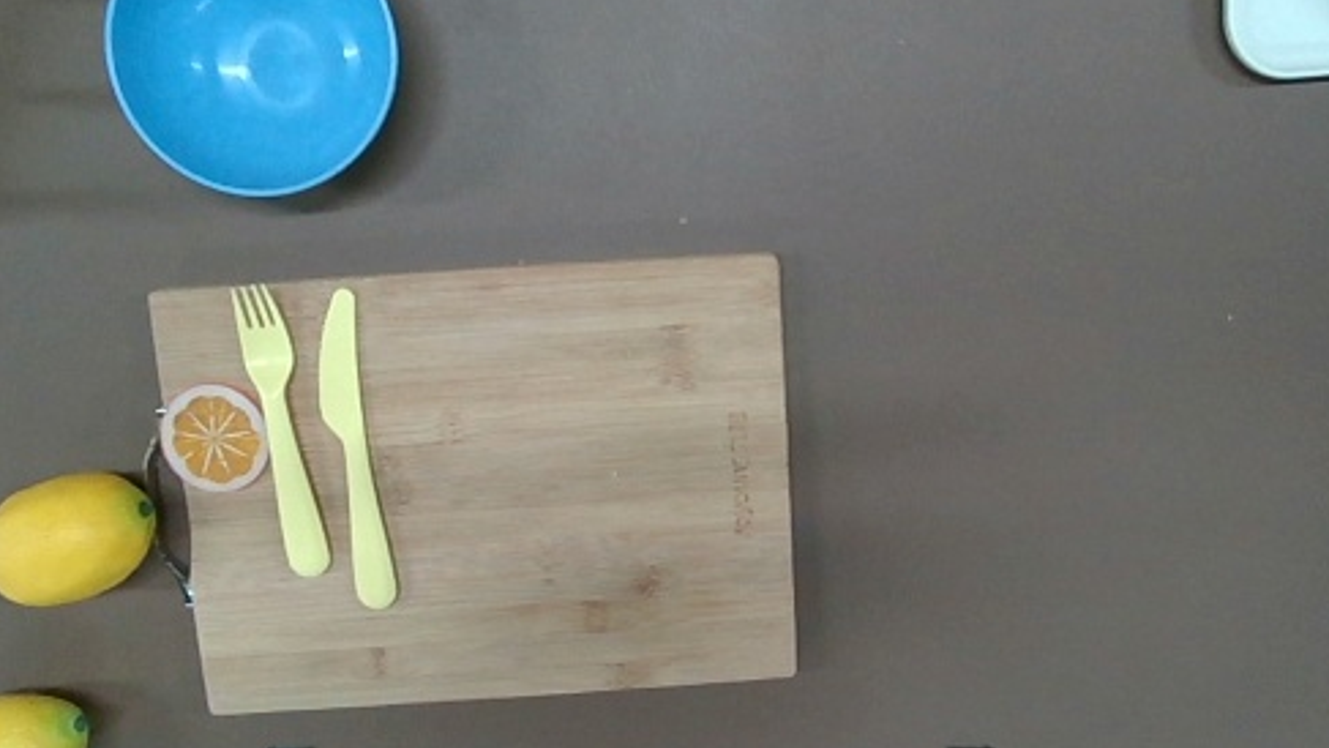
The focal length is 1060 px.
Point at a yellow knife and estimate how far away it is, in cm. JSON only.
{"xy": [339, 361], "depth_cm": 55.7}
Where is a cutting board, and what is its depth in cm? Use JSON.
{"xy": [579, 440], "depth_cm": 57.1}
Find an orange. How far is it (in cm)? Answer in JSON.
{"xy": [211, 429], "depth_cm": 55.9}
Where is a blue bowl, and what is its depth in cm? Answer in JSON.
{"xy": [252, 53], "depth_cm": 53.4}
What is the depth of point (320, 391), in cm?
56.0
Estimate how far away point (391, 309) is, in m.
0.56
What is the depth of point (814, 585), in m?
0.60
